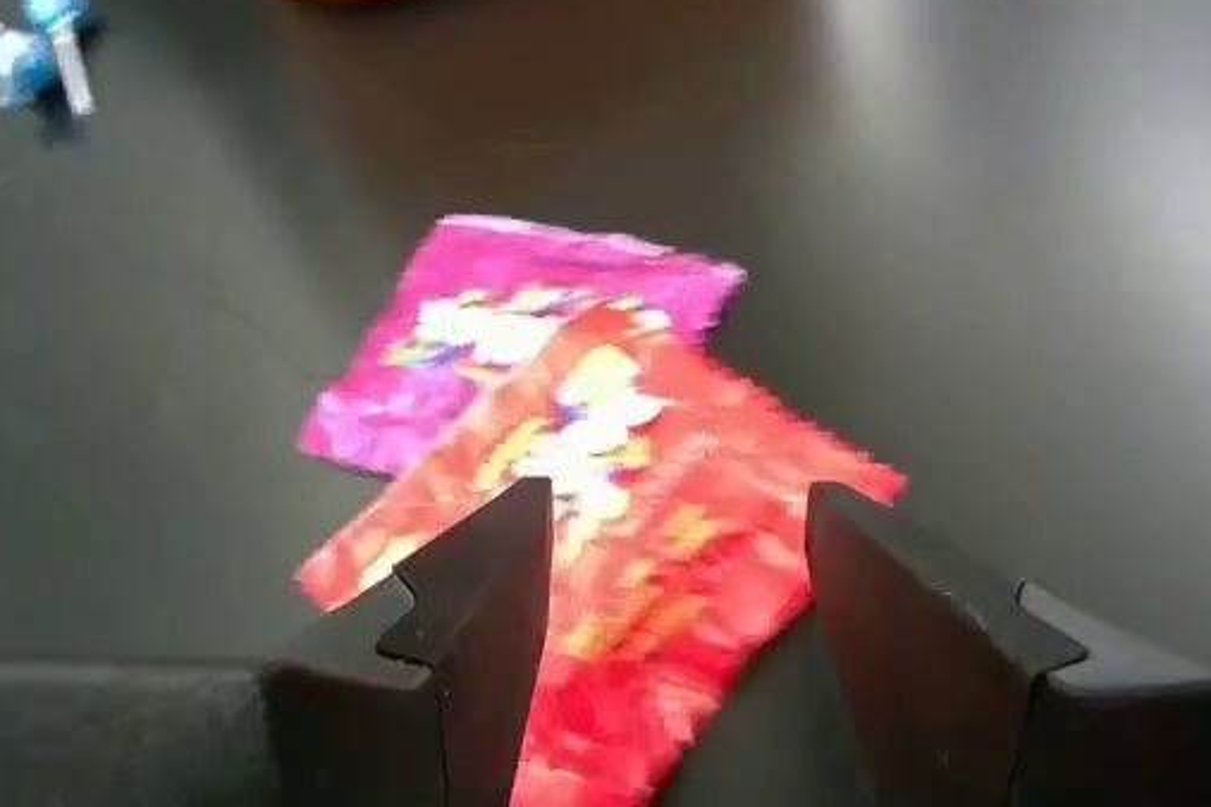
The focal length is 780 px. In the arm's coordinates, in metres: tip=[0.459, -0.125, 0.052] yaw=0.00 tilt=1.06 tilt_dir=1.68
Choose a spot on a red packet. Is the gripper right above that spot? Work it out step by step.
Red packet: at (679, 459)
Going straight down, the gripper lands at: (707, 609)
Gap right in the image ≈ -0.003 m
Gap up in the image ≈ 0.027 m
Image right, in the arm's axes = (cos(yaw), sin(yaw)) = (cos(0.00), sin(0.00)) = (1.000, 0.000)
Image up, in the arm's axes = (-sin(yaw), cos(yaw)) = (0.000, 1.000)
Move = gap right · image right + gap up · image up = -0.003 · (1.000, 0.000) + 0.027 · (0.000, 1.000) = (-0.003, 0.027) m
Goal = tip + move = (0.459, -0.125) + (-0.003, 0.027) = (0.456, -0.098) m
Length of the move = √((-0.003)² + 0.027²) = 0.027 m
Lined up (within 0.02 m)? 0.027 ≥ 0.02, so no
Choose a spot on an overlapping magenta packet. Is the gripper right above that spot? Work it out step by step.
Overlapping magenta packet: at (502, 273)
Going straight down, the gripper lands at: (707, 609)
Gap right in the image ≈ -0.043 m
Gap up in the image ≈ 0.087 m
Image right, in the arm's axes = (cos(yaw), sin(yaw)) = (cos(0.00), sin(0.00)) = (1.000, 0.000)
Image up, in the arm's axes = (-sin(yaw), cos(yaw)) = (0.000, 1.000)
Move = gap right · image right + gap up · image up = -0.043 · (1.000, 0.000) + 0.087 · (0.000, 1.000) = (-0.043, 0.087) m
Goal = tip + move = (0.459, -0.125) + (-0.043, 0.087) = (0.416, -0.038) m
Length of the move = √((-0.043)² + 0.087²) = 0.097 m
Lined up (within 0.02 m)? 0.097 ≥ 0.02, so no
